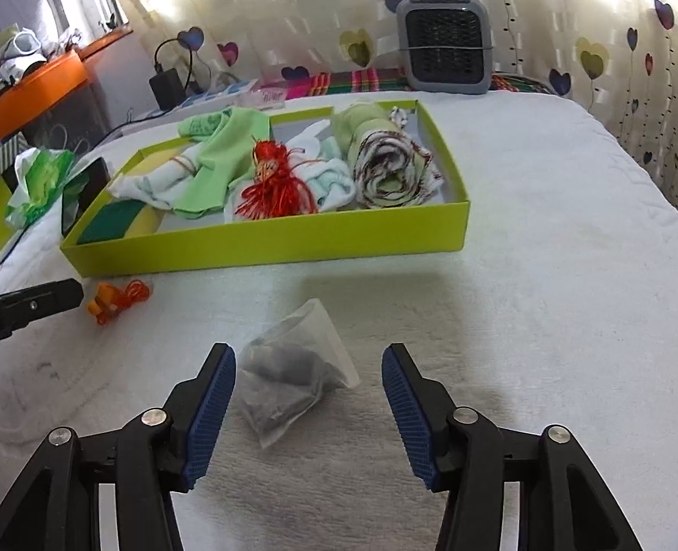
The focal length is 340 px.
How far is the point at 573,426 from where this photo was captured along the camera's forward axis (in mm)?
106

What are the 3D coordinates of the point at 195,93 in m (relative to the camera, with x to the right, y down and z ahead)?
(-0.252, -0.329, 0.499)

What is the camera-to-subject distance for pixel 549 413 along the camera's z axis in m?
0.11

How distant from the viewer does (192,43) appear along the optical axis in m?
0.42

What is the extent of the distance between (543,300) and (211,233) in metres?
0.18

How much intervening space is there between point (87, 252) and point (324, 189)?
16.9 centimetres

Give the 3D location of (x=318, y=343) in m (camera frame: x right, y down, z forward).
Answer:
(-0.008, 0.028, 0.137)

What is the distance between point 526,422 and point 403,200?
13.9 centimetres

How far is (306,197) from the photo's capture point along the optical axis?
7.08 inches

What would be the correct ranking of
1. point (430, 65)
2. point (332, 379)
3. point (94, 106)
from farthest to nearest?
point (94, 106) → point (430, 65) → point (332, 379)

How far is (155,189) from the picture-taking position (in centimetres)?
21.6

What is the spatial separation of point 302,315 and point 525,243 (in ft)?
0.45

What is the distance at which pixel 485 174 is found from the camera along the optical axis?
0.23 metres

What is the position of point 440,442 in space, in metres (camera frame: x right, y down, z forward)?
(0.025, 0.040, 0.071)

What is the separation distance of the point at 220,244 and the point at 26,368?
0.605ft

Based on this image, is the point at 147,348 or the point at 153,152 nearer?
the point at 147,348

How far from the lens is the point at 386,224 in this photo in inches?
6.46

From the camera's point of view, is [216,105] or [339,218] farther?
[216,105]

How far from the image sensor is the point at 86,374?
6.06 inches

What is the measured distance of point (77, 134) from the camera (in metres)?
0.48

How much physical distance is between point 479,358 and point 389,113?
18.5cm

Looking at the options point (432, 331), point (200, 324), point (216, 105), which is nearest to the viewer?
point (432, 331)

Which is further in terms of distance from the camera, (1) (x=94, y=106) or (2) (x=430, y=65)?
(1) (x=94, y=106)
